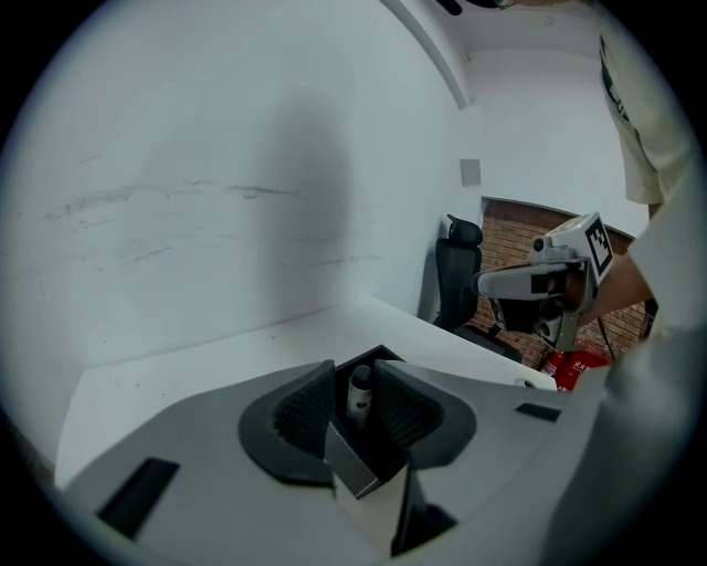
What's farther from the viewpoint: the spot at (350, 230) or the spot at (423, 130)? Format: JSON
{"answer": "spot at (423, 130)"}
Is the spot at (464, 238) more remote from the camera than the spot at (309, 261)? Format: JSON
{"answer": true}
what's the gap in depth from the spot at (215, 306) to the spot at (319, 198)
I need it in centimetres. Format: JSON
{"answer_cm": 9.3}
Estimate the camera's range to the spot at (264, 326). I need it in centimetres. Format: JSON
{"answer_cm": 33.6}
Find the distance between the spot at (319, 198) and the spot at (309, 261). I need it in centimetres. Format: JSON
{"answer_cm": 14.6}
